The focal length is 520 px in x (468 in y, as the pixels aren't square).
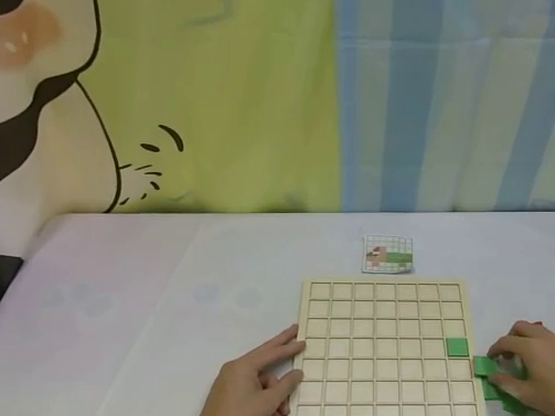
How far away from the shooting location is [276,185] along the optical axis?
790 mm

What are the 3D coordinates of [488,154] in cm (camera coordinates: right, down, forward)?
(30.0, -8.5, 69.7)

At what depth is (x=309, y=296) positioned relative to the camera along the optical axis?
0.70 meters

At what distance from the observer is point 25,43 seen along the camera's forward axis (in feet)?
2.09

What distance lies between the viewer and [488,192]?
758 millimetres

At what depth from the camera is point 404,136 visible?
67.1 centimetres

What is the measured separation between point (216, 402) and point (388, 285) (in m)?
0.27

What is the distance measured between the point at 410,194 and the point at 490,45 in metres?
0.28

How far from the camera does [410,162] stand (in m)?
0.71

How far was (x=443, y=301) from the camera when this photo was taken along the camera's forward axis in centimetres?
67.6

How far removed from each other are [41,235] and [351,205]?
445 millimetres

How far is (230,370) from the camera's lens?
23.42 inches

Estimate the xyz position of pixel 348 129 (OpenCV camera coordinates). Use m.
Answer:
(0.094, -0.115, 0.676)

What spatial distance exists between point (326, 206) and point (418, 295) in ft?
0.70

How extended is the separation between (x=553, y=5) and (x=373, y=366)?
20.25 inches

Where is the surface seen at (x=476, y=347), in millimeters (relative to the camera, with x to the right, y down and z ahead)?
(244, 192, 613)

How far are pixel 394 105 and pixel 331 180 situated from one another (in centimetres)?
17.4

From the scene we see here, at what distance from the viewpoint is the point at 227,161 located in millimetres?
764
